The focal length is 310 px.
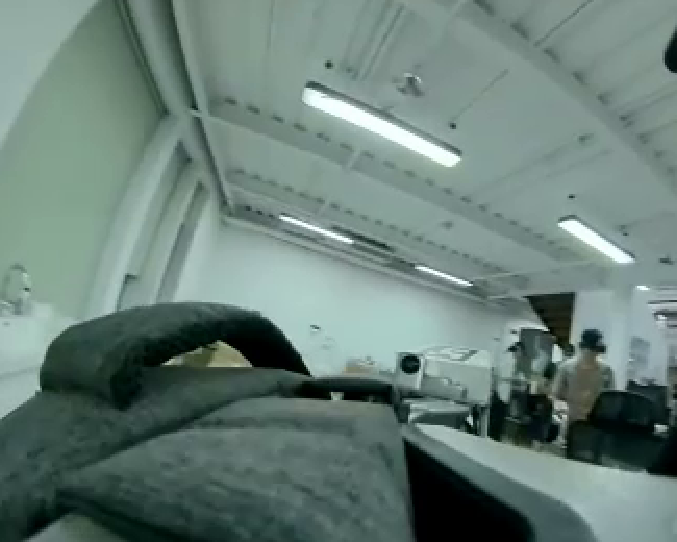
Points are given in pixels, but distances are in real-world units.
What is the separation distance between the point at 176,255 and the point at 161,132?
6.021 feet

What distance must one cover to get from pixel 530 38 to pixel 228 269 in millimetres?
4311

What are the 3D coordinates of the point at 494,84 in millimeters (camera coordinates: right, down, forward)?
(993, -1257, 1755)

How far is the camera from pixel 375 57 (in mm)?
1911

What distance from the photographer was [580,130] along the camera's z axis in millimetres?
1757

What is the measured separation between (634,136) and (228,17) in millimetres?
2960

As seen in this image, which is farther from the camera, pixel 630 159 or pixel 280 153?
pixel 280 153

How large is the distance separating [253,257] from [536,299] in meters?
3.989

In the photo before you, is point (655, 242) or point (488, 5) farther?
point (655, 242)

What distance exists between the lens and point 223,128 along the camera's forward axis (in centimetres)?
323.4

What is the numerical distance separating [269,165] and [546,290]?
4018mm

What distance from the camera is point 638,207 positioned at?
211.9 centimetres

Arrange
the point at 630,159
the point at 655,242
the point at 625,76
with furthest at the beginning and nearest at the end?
the point at 655,242
the point at 630,159
the point at 625,76

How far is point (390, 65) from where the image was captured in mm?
1960

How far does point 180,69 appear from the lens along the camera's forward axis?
2.244 metres

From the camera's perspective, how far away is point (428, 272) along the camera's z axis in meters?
4.409

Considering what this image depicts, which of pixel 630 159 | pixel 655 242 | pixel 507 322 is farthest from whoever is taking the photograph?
pixel 507 322

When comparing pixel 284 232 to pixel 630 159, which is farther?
pixel 284 232

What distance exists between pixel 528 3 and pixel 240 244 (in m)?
4.249

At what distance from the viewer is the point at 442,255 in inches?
166.89

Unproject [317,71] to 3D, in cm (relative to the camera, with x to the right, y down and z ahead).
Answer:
(-19.7, -151.4, 221.3)

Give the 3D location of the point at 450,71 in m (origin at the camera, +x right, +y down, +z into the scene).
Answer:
(0.708, -1.344, 1.822)

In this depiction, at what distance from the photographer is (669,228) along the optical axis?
2.119 meters
